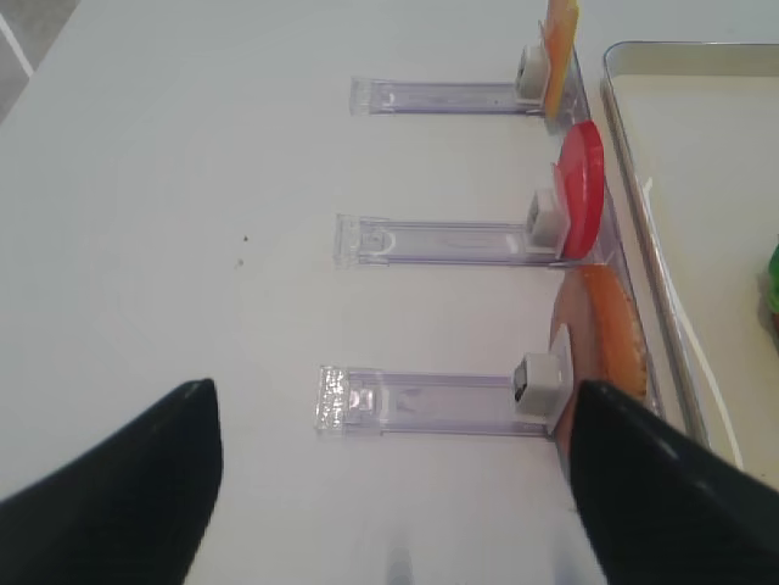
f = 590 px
Relative to the gripper's fingertips, the tray located at x=690, y=106 is positioned 22.7 cm right, 1.6 cm up and 35.7 cm forward.
